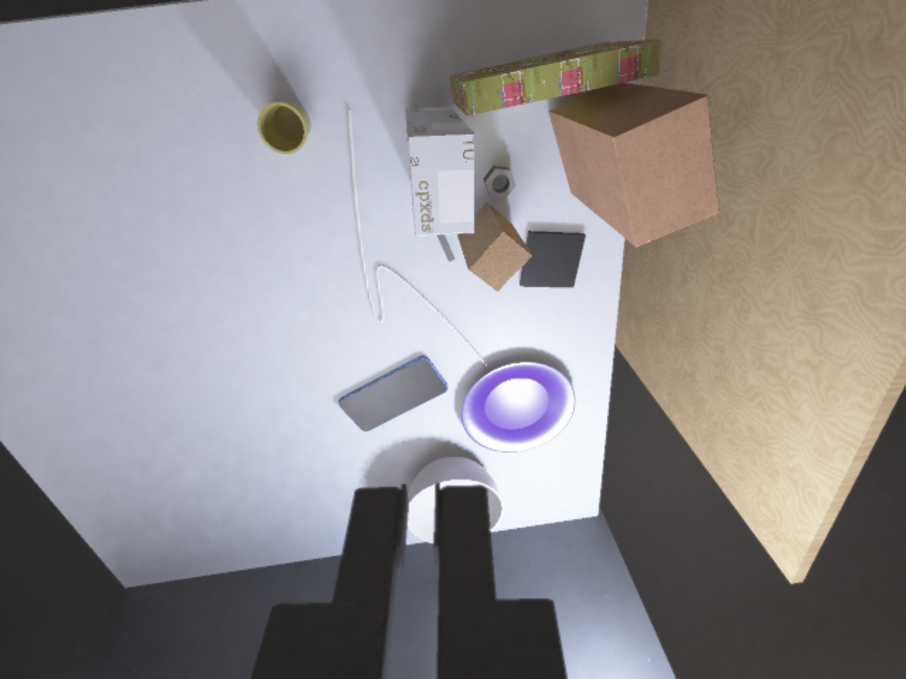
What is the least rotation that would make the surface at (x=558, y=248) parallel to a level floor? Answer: 0°.
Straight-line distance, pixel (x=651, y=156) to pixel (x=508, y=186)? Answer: 0.20m.
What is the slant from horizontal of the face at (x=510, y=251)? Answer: 1°.
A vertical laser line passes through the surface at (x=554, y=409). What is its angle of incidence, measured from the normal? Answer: 21°.
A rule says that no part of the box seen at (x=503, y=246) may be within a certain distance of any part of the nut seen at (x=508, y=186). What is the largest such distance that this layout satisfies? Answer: 0.01m.
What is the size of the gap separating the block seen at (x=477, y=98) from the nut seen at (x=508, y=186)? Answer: 0.07m.
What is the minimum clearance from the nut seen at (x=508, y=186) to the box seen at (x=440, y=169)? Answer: 0.04m.
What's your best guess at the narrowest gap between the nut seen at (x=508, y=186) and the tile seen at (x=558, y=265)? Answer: 0.06m.
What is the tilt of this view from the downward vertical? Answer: 32°.
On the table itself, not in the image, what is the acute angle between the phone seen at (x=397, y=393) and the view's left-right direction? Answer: 29°.
